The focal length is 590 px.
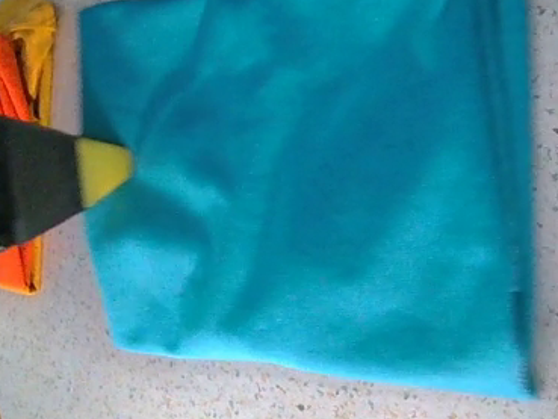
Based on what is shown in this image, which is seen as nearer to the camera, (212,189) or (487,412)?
(487,412)

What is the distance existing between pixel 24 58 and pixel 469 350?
0.399m

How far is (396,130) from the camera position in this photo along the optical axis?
0.757 feet

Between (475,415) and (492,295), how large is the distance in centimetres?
5.4

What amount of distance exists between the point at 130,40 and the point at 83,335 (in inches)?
8.70

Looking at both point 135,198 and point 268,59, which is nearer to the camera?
point 268,59

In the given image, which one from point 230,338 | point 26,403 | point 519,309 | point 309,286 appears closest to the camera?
point 519,309

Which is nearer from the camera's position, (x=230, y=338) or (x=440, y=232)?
(x=440, y=232)

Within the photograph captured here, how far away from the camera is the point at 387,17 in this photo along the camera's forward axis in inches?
9.31

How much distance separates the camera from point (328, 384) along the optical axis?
0.915 ft

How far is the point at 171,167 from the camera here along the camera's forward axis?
0.302 m

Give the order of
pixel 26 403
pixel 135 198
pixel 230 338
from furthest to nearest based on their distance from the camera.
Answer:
pixel 26 403
pixel 135 198
pixel 230 338

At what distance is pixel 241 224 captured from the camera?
0.900ft

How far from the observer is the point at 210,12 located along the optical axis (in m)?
0.294

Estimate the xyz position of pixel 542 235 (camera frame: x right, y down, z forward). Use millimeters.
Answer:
(95, 9, 213)

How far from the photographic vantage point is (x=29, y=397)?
1.616 feet

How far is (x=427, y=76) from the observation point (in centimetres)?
23.0

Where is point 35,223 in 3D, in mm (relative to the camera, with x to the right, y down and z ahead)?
(-114, 6, 278)

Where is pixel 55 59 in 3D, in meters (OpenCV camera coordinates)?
(-0.178, -0.119, 0.468)

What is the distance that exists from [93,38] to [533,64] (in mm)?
246

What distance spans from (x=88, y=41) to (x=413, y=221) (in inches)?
9.08

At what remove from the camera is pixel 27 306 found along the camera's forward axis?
1.631ft

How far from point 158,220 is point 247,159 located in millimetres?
64
